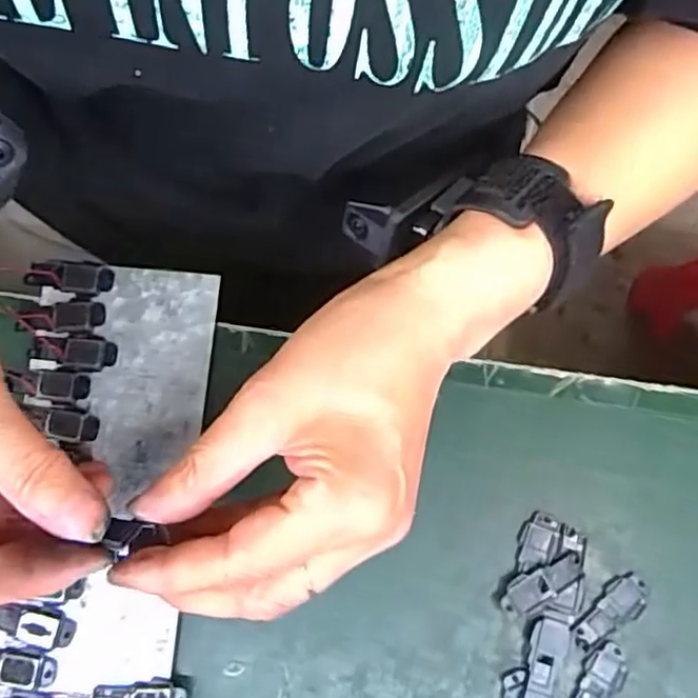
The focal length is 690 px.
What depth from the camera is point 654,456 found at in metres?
0.32

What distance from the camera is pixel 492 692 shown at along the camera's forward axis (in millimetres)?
296

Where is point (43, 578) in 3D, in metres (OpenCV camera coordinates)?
(-0.094, 0.071, 0.205)

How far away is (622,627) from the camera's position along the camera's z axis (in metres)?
0.30

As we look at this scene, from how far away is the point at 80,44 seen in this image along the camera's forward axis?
23.3 centimetres

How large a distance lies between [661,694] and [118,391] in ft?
0.88

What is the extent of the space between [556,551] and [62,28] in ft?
0.92

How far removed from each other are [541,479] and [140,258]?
1.027 feet

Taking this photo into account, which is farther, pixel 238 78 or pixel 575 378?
pixel 575 378

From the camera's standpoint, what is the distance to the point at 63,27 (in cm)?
22.6

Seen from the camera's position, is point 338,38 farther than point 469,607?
No

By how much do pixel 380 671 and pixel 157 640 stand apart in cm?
9.7

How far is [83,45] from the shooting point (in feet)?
0.77

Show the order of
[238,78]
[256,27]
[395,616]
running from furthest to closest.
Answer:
[395,616] > [238,78] > [256,27]

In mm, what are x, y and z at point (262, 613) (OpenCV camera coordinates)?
(-28, 85, 220)

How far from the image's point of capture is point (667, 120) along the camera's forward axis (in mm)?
284

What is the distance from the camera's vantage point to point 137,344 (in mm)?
308

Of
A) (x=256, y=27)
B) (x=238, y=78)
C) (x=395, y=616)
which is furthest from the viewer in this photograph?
(x=395, y=616)

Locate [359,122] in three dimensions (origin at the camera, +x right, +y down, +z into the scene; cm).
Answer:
(0.3, -8.3, 25.7)

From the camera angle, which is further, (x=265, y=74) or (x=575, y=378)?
(x=575, y=378)

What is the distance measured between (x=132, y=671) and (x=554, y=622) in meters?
0.18

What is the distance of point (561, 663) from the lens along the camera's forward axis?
0.30m
